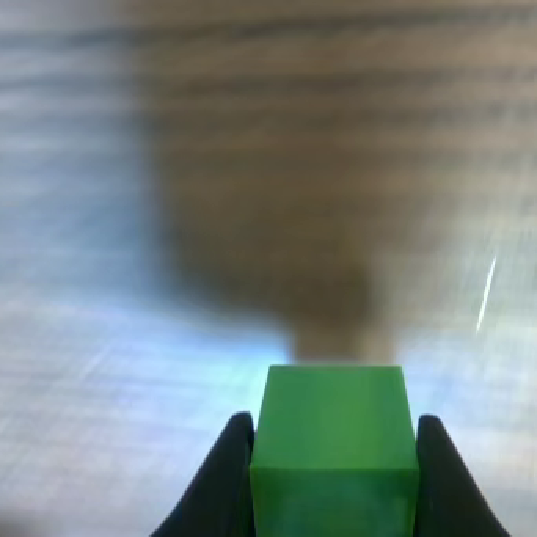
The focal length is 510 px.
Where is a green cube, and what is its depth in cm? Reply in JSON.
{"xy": [335, 471], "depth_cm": 7.8}
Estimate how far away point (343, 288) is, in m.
0.11
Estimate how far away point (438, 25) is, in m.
0.09
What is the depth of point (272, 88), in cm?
9.1
